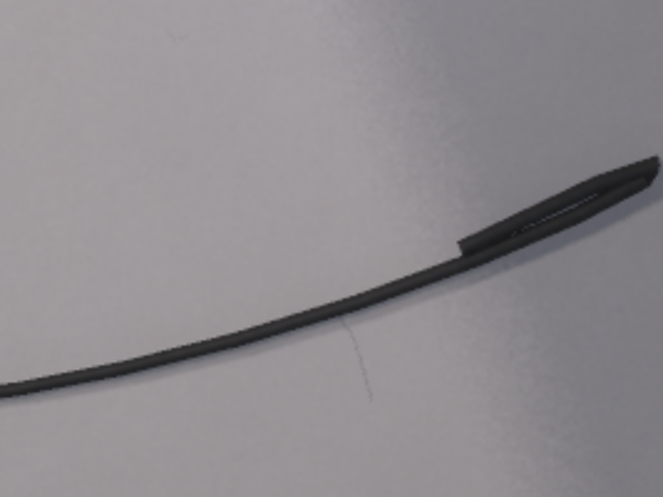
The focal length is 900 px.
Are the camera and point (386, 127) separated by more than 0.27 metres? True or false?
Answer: False
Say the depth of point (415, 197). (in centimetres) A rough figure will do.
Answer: The depth is 19 centimetres.
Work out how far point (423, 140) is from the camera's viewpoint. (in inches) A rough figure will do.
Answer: 7 inches from the camera.
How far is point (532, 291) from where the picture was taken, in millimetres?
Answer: I'd estimate 196 millimetres.
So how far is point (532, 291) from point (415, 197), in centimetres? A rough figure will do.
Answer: Around 3 centimetres, point to point.
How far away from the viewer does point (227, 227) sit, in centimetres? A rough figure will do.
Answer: Looks like 19 centimetres.
